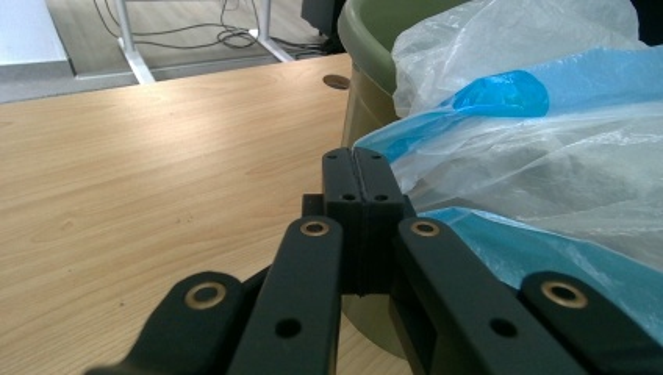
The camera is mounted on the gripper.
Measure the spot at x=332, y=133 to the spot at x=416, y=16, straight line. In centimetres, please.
Roughly 21.6cm in a straight line.

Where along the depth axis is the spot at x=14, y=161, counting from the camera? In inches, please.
Its depth is about 12.1in.

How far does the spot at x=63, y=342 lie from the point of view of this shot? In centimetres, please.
That's 21.3cm.

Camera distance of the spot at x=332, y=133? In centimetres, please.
The spot at x=332, y=133 sits about 43.2cm away.

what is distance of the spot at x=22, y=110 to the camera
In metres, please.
0.360m or so.

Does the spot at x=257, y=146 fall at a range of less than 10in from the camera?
no

